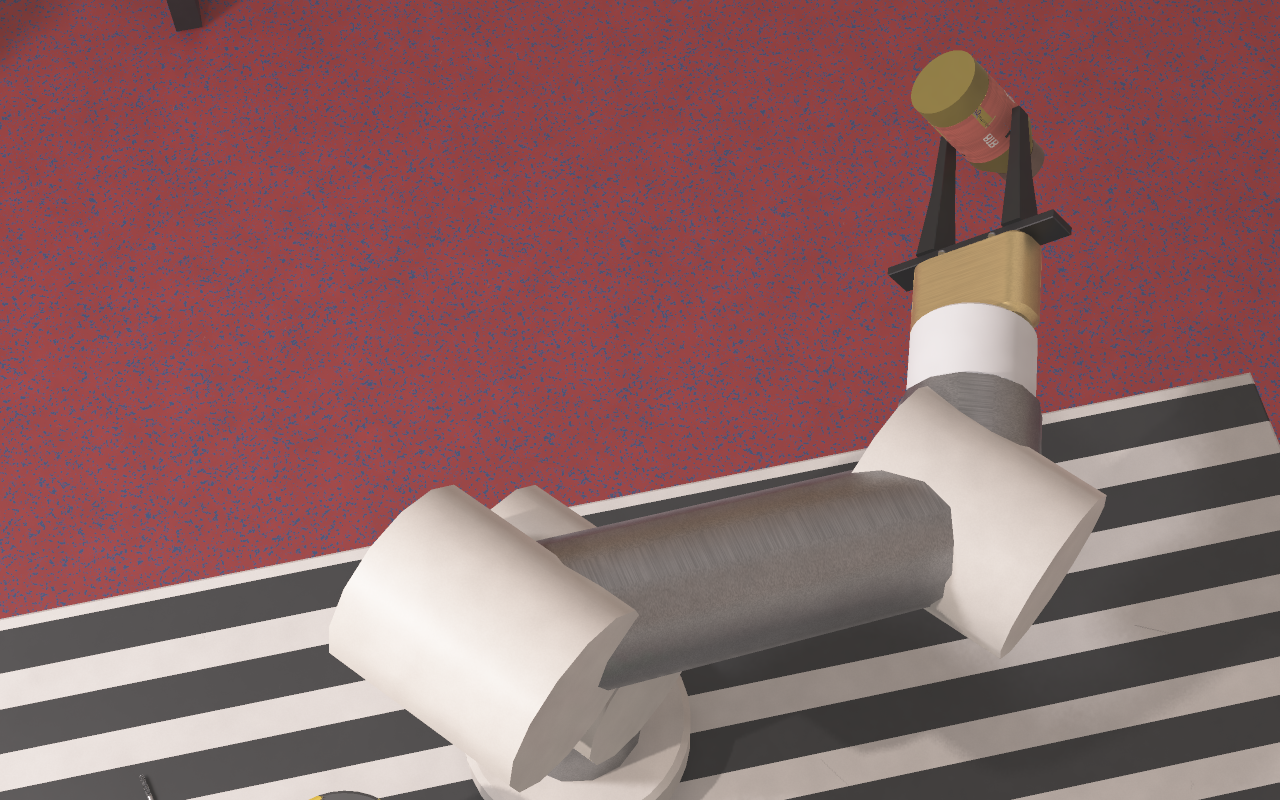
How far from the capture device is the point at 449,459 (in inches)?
92.15

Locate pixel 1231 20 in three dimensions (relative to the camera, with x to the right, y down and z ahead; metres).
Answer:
(0.721, -0.463, 2.619)

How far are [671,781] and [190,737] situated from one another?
0.295m

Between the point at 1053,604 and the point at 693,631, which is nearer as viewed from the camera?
the point at 693,631

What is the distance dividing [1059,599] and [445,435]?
1.126m

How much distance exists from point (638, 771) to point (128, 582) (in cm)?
115.8

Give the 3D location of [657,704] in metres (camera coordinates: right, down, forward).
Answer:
(0.010, 0.166, 1.168)

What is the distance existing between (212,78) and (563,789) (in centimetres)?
155.5

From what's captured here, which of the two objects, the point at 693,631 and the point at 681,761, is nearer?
the point at 693,631

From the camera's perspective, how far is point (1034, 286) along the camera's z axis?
121.2cm

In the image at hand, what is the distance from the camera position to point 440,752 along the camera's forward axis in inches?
50.93

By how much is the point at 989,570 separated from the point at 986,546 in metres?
0.012

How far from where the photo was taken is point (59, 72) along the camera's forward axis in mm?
2601

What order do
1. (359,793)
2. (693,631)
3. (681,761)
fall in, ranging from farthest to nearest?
1. (681,761)
2. (359,793)
3. (693,631)

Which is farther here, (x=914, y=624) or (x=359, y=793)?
(x=914, y=624)

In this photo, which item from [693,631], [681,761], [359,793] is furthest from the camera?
[681,761]

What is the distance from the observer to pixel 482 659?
3.239 feet

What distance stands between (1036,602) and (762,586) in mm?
171

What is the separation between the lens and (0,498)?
232.4cm

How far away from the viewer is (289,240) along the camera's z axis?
2480 mm

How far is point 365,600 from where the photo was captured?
100.7 centimetres

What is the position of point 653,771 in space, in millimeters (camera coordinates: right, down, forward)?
(8, 216, 1250)

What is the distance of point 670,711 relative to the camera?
126.8cm
